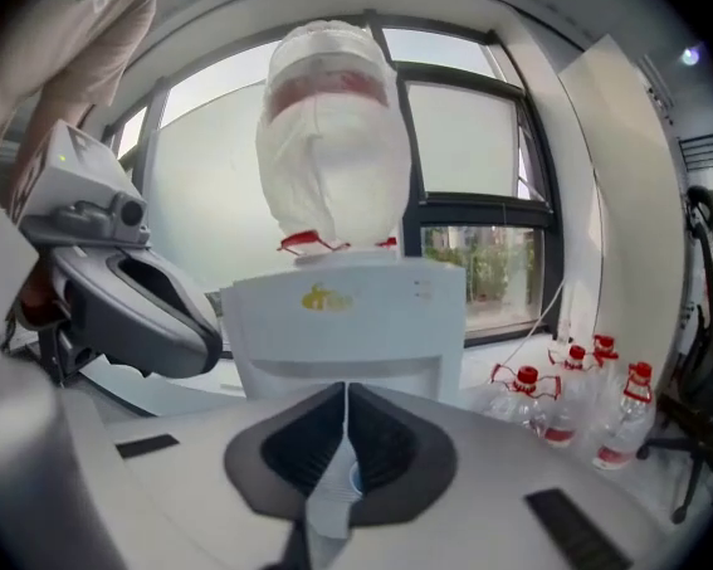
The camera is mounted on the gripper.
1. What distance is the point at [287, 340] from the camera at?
The camera is 8.1 inches from the point at [287, 340].
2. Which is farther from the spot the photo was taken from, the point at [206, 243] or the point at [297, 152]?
The point at [206, 243], by depth.
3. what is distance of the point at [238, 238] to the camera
The camera is 34.6 inches from the point at [238, 238].
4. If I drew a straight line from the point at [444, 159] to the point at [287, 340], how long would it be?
Roughly 43.3 inches.
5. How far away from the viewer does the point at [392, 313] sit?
The camera is 7.7 inches from the point at [392, 313].
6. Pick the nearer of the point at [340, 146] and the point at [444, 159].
The nearer one is the point at [340, 146].
